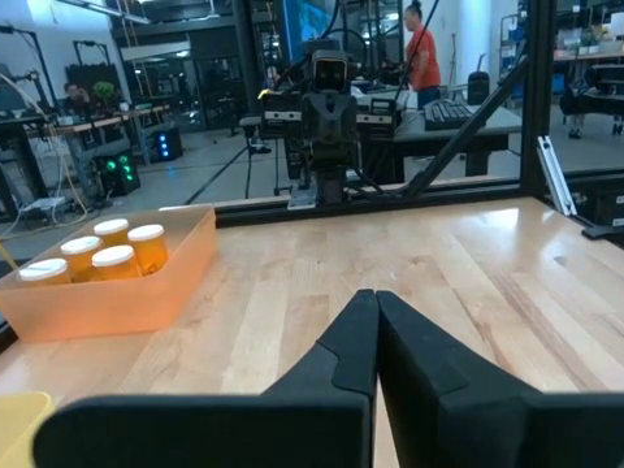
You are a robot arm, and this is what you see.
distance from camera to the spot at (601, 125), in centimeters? 485.7 cm.
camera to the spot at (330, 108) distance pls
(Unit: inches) Close to 21.6 in.
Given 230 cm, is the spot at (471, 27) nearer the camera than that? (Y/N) N
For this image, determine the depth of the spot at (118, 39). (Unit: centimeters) Close to 471.8 cm.
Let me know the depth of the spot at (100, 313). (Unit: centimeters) Close to 45.2 cm.
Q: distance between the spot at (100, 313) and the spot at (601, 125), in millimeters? Around 5938 mm.
